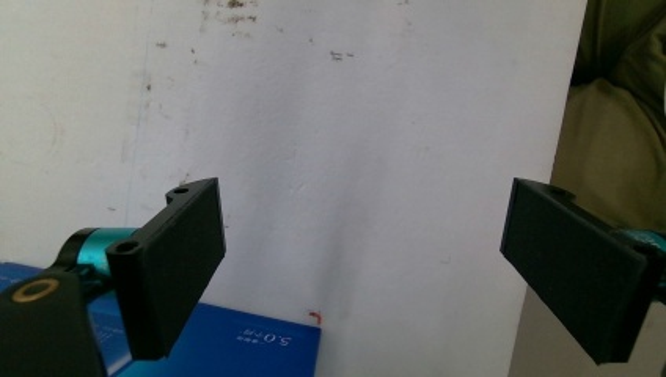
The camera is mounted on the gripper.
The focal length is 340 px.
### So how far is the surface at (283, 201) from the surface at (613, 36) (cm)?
41.0 cm

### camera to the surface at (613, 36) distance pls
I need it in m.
0.375 m

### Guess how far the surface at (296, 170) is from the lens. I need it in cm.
24.5 cm

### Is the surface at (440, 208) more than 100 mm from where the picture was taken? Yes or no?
yes

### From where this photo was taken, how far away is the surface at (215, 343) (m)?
0.213 m

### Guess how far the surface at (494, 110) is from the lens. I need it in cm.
23.5 cm

